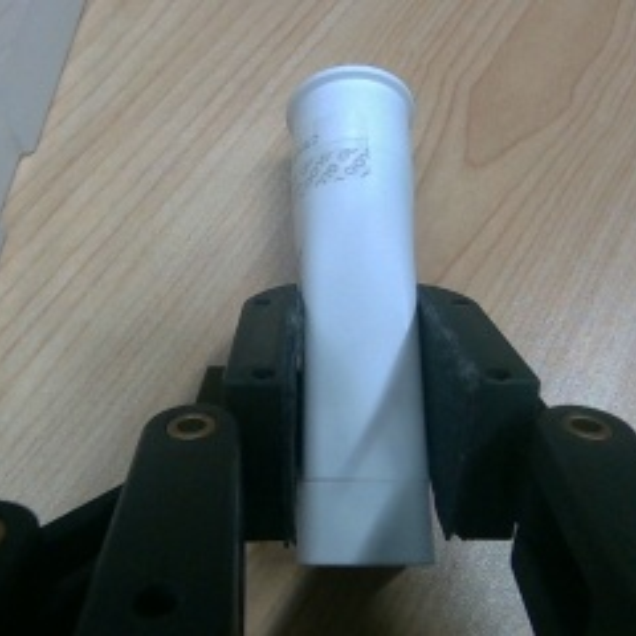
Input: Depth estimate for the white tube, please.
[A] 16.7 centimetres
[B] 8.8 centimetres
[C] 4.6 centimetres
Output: B
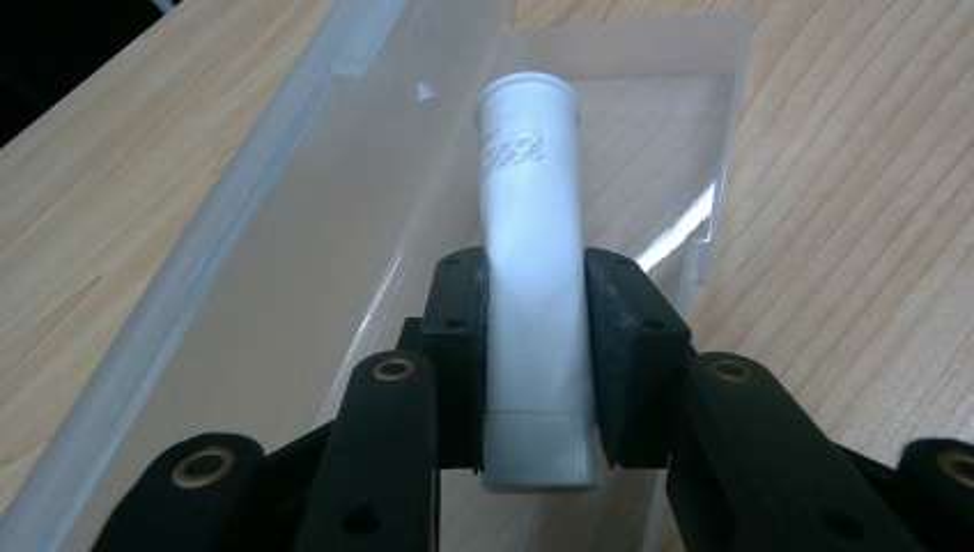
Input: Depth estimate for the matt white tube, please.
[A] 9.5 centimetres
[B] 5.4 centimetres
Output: A
